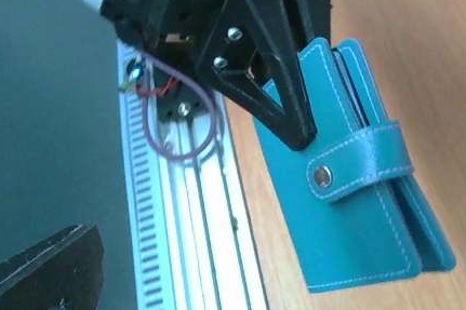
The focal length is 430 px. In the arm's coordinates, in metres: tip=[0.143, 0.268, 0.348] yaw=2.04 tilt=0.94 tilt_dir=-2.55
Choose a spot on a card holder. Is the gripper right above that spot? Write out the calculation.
Card holder: at (363, 226)
Spot straight below the gripper: (336, 279)
Error right in the picture ≈ 0.014 m
Error up in the picture ≈ 0.018 m
Picture right, in the arm's axes = (cos(yaw), sin(yaw)) = (cos(2.04), sin(2.04)) = (-0.452, 0.892)
Picture up, in the arm's axes = (-sin(yaw), cos(yaw)) = (-0.892, -0.452)
Move = error right × picture right + error up × picture up = 0.014 × (-0.452, 0.892) + 0.018 × (-0.892, -0.452) = (-0.022, 0.004) m
Target = tip + move = (0.143, 0.268) + (-0.022, 0.004) = (0.121, 0.272) m
Distance to move = √((-0.022)² + 0.004²) = 0.022 m
Lined up (within 0.02 m)? 0.022 ≥ 0.02, so no
